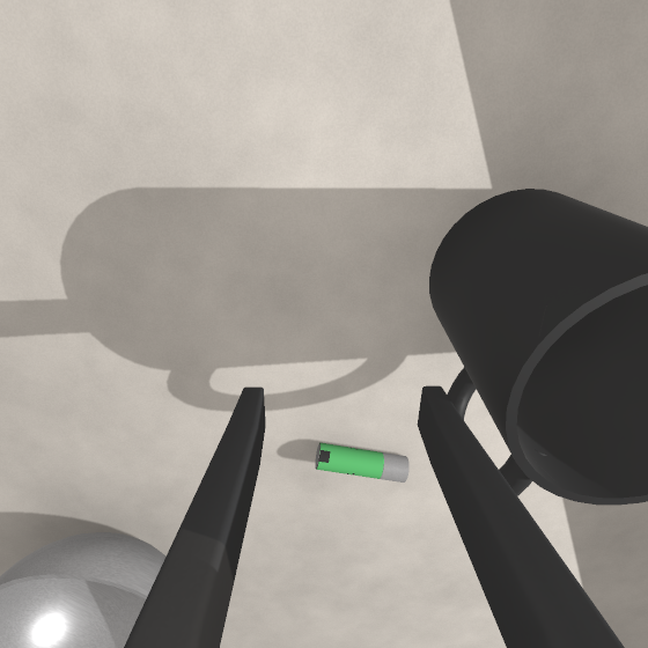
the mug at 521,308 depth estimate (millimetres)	121
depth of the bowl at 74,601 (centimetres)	29.2
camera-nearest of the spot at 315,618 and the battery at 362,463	battery at 362,463
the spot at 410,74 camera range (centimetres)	16.4
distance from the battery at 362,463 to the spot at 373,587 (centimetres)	12.8
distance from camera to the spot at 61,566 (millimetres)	224
